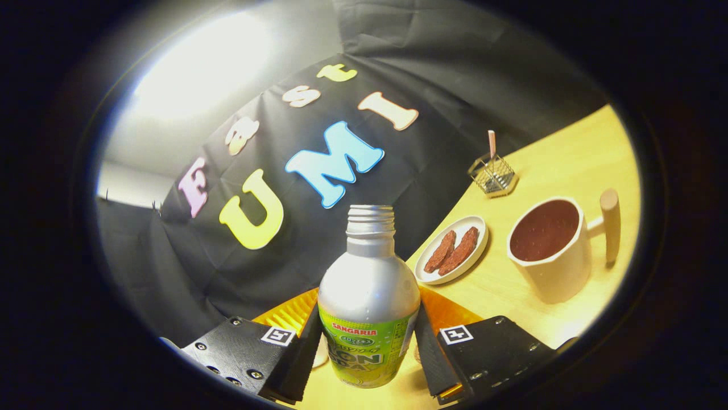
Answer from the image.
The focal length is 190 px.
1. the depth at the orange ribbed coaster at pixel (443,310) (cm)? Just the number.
9.1
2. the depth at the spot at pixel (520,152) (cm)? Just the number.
51.3
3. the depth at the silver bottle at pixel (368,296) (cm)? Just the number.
8.4
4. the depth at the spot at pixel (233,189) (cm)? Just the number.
63.8
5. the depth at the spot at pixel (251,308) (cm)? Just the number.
57.1
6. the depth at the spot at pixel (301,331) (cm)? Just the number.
7.3
